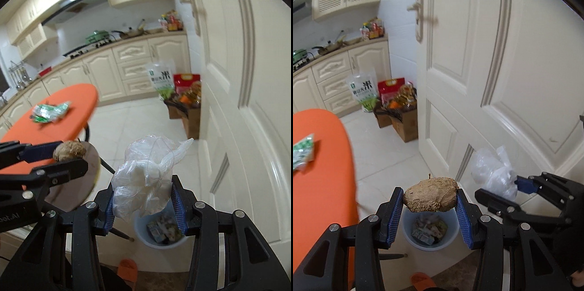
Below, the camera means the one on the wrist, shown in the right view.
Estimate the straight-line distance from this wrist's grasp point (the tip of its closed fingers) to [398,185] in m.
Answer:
0.836

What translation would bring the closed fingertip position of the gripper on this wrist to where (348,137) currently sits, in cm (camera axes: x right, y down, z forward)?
(-13.8, -6.0, 7.2)

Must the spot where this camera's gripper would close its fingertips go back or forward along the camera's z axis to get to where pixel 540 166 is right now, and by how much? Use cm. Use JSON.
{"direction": "forward", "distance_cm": 9.9}

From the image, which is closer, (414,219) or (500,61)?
(500,61)

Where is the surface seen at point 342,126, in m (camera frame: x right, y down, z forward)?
(-0.177, -0.039, 0.218)

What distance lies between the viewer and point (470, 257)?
60.9cm

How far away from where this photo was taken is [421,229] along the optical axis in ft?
2.146

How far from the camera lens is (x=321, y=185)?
5.38 inches

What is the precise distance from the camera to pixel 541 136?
22.0 centimetres

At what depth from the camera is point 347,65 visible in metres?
1.013

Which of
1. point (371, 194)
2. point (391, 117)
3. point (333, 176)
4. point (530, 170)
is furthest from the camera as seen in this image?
point (391, 117)

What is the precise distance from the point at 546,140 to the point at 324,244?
0.319 meters

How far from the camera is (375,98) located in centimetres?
132.8

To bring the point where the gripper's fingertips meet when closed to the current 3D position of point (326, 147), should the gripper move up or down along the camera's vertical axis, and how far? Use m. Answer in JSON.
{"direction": "up", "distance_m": 0.045}

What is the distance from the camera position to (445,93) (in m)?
0.478

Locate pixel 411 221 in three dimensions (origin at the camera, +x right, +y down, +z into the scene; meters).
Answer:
(-0.131, 0.377, 0.620)

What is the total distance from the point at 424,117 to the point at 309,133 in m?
0.582

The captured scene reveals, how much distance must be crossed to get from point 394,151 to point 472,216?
1.072m

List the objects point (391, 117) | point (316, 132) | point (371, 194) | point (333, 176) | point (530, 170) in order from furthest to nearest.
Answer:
point (391, 117) → point (371, 194) → point (530, 170) → point (316, 132) → point (333, 176)

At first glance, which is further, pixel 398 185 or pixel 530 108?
pixel 398 185

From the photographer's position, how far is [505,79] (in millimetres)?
249

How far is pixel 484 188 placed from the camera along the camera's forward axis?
13.3 cm

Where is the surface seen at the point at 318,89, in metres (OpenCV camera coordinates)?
(-1.188, -0.608, 0.962)

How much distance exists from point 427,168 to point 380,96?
0.781 meters

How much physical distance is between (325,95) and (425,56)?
126.3 centimetres

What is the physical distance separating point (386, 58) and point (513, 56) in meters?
1.416

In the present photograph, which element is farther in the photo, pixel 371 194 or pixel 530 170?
pixel 371 194
